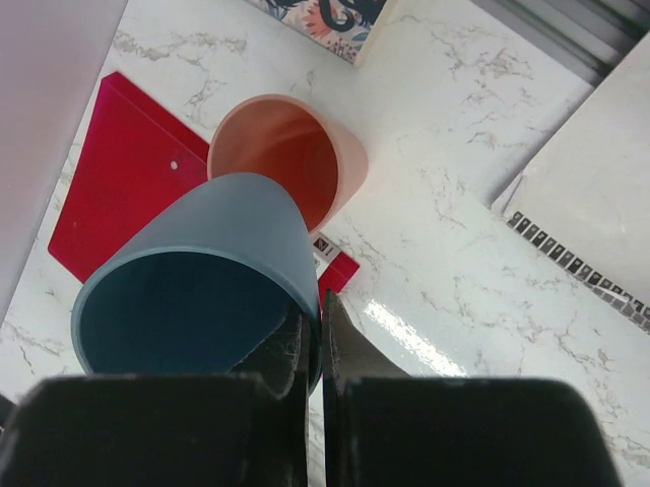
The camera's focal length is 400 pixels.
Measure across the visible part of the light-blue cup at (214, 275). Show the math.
Real span ~ 6.4 cm
Opposite edges: (99, 269), (316, 281)
Span in the image = sqrt((316 - 99)**2 + (281 - 269)**2) = 217 px
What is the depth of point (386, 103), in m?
0.33
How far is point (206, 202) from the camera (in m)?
0.14
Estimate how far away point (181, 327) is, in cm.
16.3
